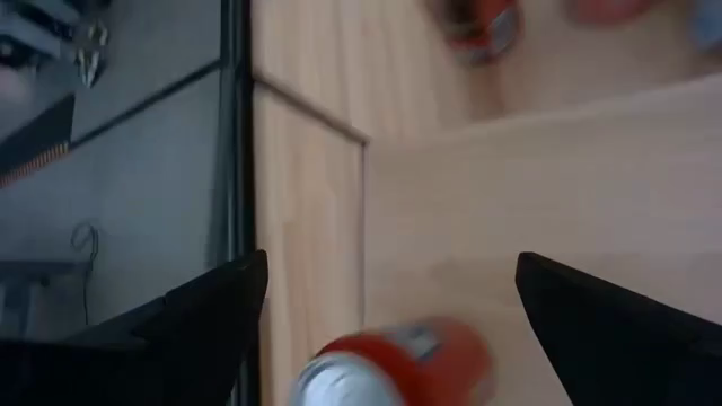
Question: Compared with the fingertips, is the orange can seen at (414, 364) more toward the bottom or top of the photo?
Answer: bottom

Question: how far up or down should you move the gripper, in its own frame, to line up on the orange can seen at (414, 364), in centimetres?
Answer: down: 5.0 centimetres

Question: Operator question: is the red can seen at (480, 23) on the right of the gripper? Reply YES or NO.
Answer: YES

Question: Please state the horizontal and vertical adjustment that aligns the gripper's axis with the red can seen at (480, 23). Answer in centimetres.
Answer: right: 7.1 centimetres / up: 9.0 centimetres

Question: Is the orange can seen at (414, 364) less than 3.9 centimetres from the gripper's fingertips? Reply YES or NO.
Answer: NO

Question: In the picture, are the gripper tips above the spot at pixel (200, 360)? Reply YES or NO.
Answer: YES

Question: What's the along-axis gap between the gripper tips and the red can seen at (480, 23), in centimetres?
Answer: ~18.8 centimetres

